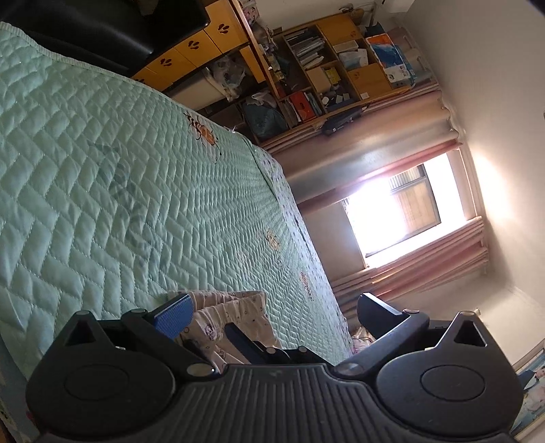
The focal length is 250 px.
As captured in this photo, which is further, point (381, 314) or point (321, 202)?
point (321, 202)

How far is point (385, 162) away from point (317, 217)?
91.7 cm

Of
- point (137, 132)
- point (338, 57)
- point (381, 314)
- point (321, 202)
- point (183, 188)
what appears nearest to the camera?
point (381, 314)

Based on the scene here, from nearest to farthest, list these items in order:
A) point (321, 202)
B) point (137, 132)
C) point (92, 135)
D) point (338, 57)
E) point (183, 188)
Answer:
point (92, 135), point (137, 132), point (183, 188), point (338, 57), point (321, 202)

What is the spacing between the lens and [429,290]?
2687 mm

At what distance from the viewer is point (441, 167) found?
8.558 ft

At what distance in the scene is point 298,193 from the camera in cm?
247.0

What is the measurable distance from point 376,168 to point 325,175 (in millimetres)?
538

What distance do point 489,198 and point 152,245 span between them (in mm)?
3184

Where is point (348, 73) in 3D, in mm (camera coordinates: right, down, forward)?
(651, -1468, 1888)

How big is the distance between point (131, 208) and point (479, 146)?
301.7cm

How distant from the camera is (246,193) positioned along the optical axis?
575mm

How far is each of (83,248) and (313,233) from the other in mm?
2602

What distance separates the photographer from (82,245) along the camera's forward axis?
0.13 m

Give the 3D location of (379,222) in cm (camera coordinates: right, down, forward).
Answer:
(130.0, -17.4, 301.4)

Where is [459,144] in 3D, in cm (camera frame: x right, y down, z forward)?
(206.4, -103.2, 217.6)

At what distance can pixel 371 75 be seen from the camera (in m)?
1.87

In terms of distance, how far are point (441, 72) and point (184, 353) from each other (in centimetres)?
314.8

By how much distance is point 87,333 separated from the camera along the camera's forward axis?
0.229 ft

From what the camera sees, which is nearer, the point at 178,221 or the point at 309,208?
the point at 178,221

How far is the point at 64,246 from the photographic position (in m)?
0.11

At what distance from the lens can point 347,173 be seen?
7.870 feet

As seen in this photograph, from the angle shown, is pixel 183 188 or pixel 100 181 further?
pixel 183 188
